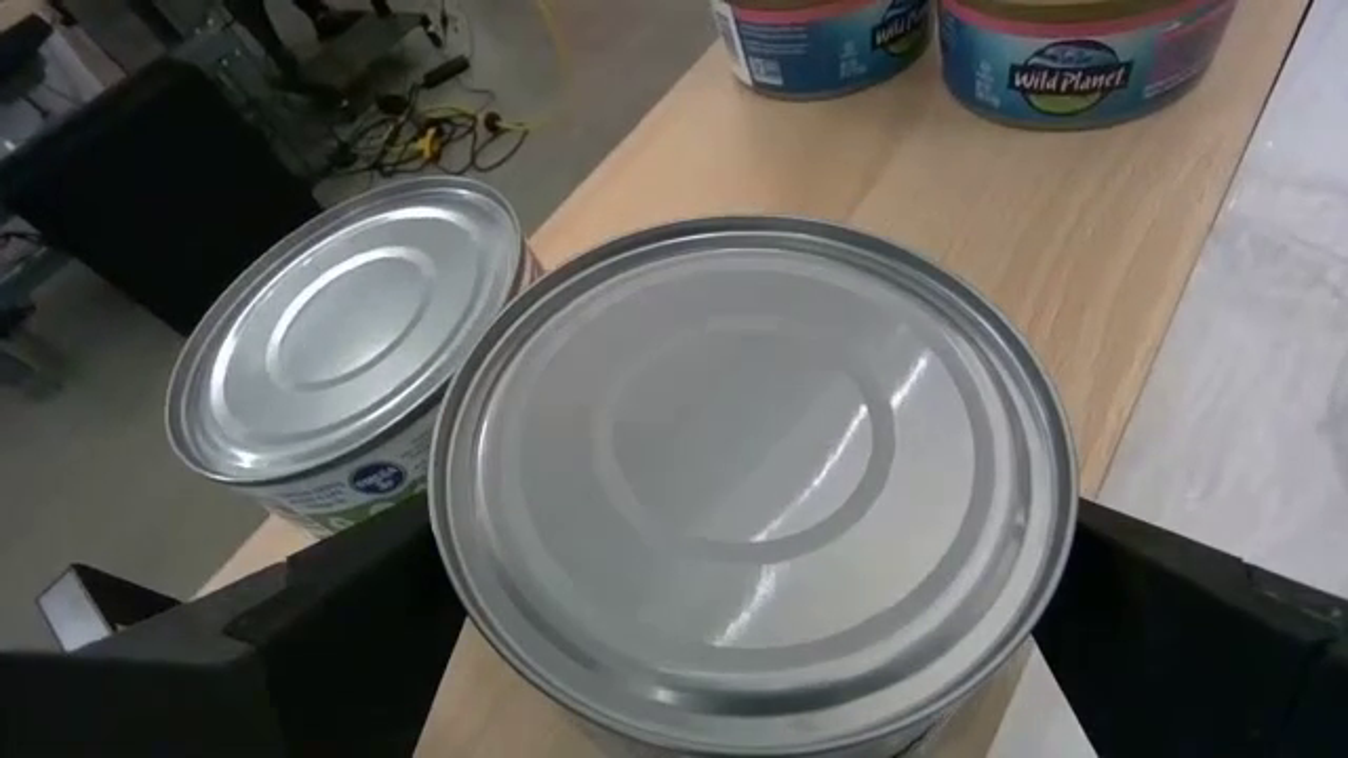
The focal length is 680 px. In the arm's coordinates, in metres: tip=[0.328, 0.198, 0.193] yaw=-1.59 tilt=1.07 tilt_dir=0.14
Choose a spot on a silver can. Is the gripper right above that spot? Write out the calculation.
Silver can: at (755, 487)
Going straight down, the gripper lands at: (742, 505)
Error right in the picture ≈ 0.005 m
Error up in the picture ≈ -0.009 m (measured in the arm's xy plane; from this camera angle, the point appears above the landing spot)
Picture right, in the arm's axes = (cos(yaw), sin(yaw)) = (cos(-1.59), sin(-1.59)) = (-0.019, -1.000)
Picture up, in the arm's axes = (-sin(yaw), cos(yaw)) = (1.000, -0.019)
Move = error right * picture right + error up * picture up = 0.005 * (-0.019, -1.000) + (-0.009) * (1.000, -0.019) = (-0.009, -0.005) m
Goal = tip + move = (0.328, 0.198) + (-0.009, -0.005) = (0.319, 0.193) m
Length of the move = sqrt((-0.009)^2 + (-0.005)^2) = 0.010 m
Lined up (within 0.02 m)? 0.010 < 0.02, so yes
